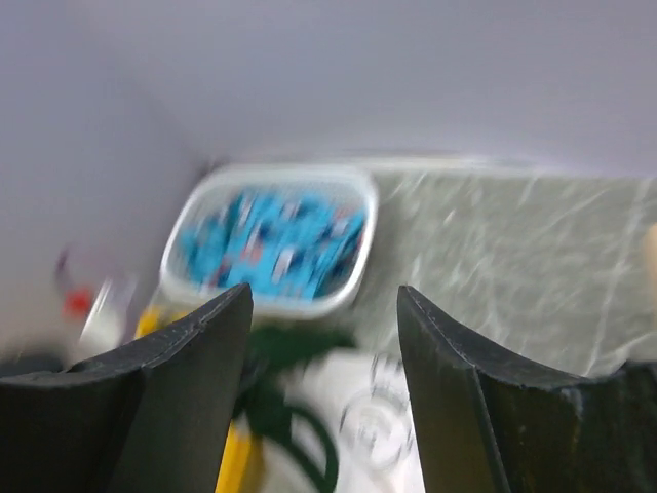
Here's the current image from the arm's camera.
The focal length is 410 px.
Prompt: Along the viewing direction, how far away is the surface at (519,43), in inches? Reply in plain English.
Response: Relative to the camera, the surface at (519,43) sits at a depth of 19.5 in.

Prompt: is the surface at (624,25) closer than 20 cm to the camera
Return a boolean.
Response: False

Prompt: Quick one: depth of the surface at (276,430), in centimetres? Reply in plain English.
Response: In camera coordinates, the surface at (276,430) has a depth of 50.9 cm.

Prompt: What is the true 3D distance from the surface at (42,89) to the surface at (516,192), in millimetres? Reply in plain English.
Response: distance from the surface at (42,89) to the surface at (516,192) is roughly 742 mm

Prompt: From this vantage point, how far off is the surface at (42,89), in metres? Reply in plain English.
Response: In camera coordinates, the surface at (42,89) has a depth of 0.592 m.

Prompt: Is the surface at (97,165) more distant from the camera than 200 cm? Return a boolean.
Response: False

